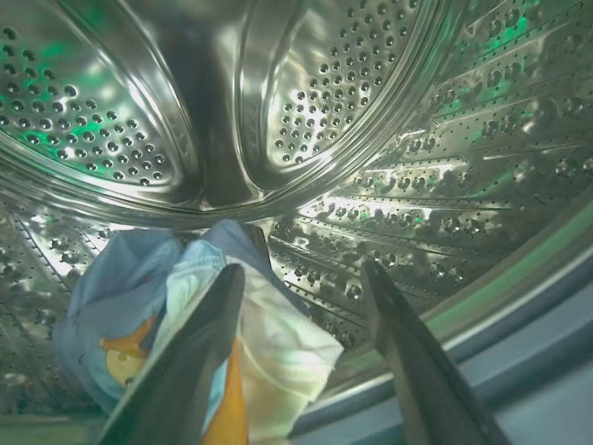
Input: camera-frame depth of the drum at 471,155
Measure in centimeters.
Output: 26.7 cm or so.
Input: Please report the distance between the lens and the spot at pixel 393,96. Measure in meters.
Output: The depth is 0.344 m.
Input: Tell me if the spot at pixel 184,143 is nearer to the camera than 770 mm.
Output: yes
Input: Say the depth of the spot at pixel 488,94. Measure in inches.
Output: Depth: 10.3 in.
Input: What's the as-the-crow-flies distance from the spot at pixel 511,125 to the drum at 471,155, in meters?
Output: Best guess: 0.038 m.
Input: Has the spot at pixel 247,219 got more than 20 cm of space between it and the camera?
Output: yes
